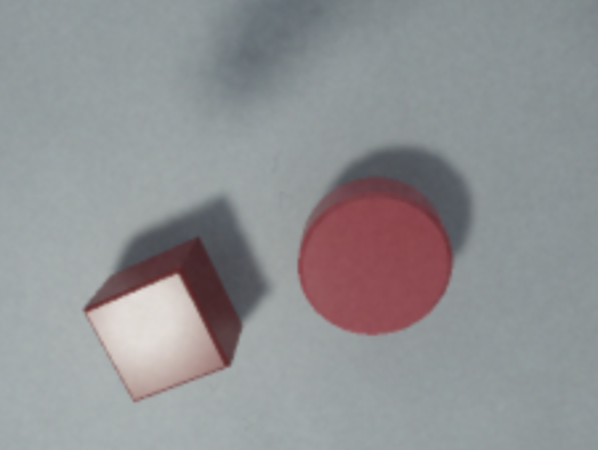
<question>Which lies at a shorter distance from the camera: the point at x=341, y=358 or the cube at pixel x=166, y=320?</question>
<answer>cube at pixel x=166, y=320</answer>
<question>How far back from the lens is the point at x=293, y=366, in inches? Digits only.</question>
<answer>10.1</answer>
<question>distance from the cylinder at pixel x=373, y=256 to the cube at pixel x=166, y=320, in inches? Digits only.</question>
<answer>2.4</answer>
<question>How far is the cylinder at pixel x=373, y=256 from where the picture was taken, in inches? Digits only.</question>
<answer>8.9</answer>
